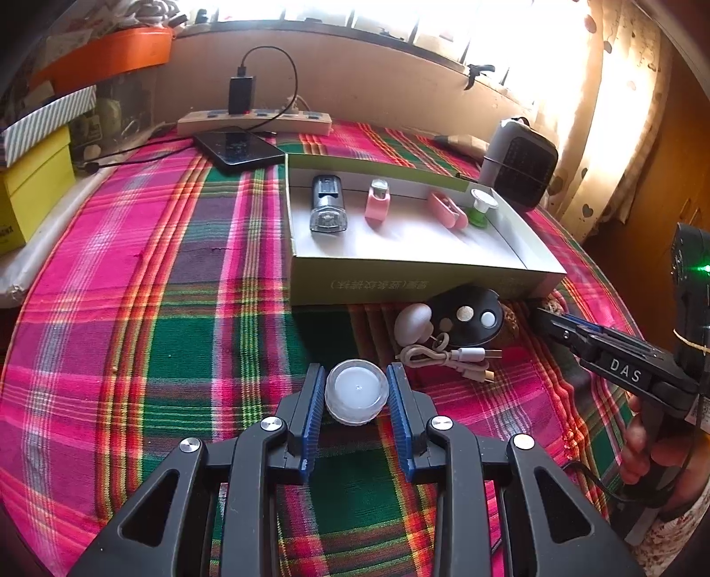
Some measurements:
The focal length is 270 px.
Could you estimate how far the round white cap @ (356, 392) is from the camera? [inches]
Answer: 4.4in
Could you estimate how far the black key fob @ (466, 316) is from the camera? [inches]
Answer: 5.7in
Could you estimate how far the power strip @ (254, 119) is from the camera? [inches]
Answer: 13.0in
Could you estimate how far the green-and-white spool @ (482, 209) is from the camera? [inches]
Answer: 10.2in
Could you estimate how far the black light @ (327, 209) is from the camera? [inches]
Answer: 7.3in
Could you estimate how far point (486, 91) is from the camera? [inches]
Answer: 18.6in
